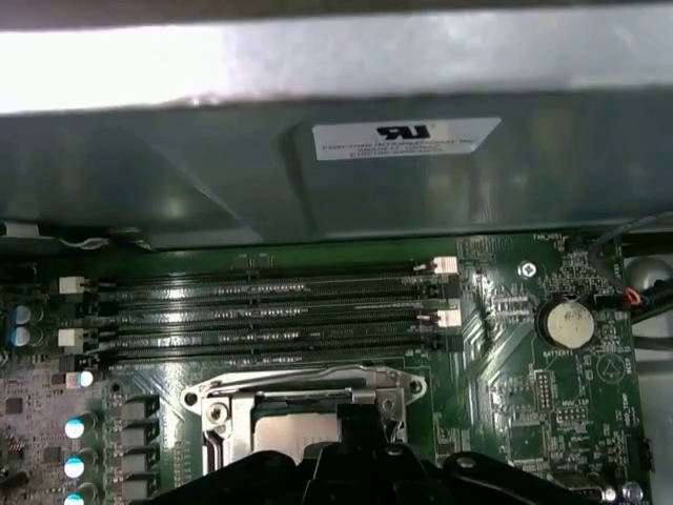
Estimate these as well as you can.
Operator: quick check: the cpu at pixel column 276, row 436 or point column 500, row 135 closer to cam?
Robot: point column 500, row 135
Operator: As seen in the photo, which lies farther from the camera: point column 184, row 401 or point column 360, row 406?
Robot: point column 184, row 401
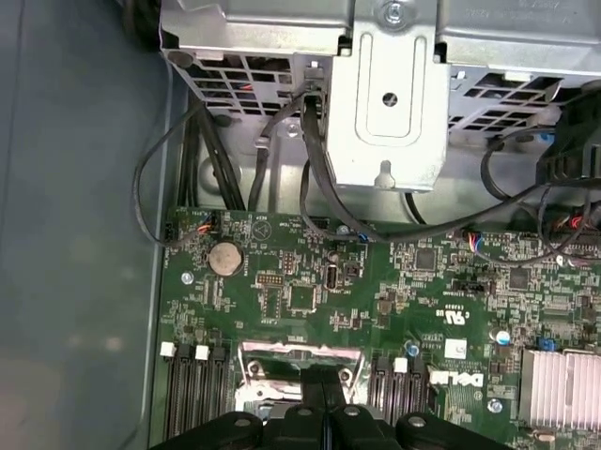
Operator: quick check: point column 452, row 185 or point column 207, row 52 closer to cam?
Robot: point column 207, row 52
Operator: As seen in the photo, which lies farther from the camera: point column 49, row 269 or point column 315, row 254?
Robot: point column 315, row 254
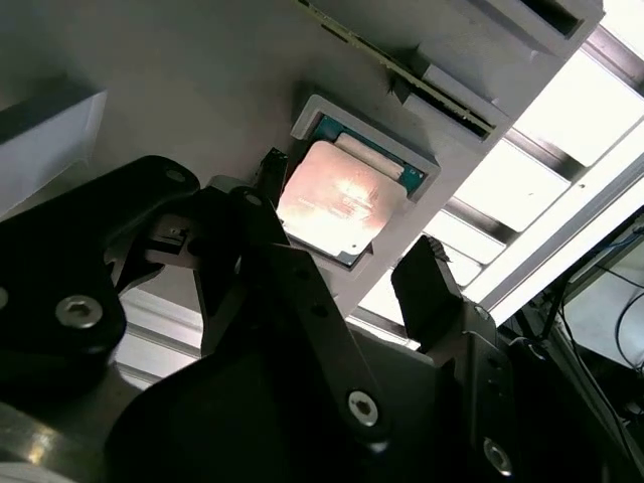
Operator: quick check: the cpu at pixel column 334, row 199 or point column 173, row 168 closer to cam?
Robot: point column 173, row 168
Operator: As seen in the photo, which lies farther from the camera: point column 565, row 170 or point column 458, row 268?
Robot: point column 458, row 268
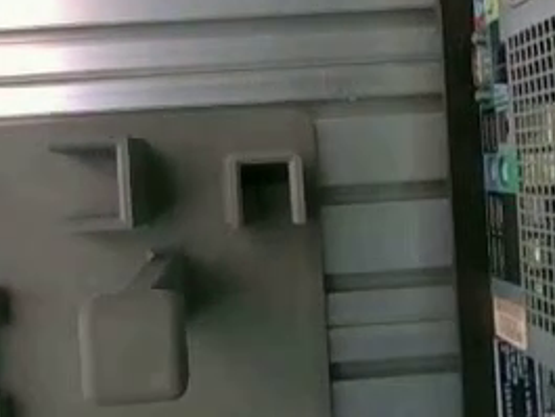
Operator: quick check: point column 76, row 55 or point column 97, row 392 closer to cam?
Robot: point column 97, row 392
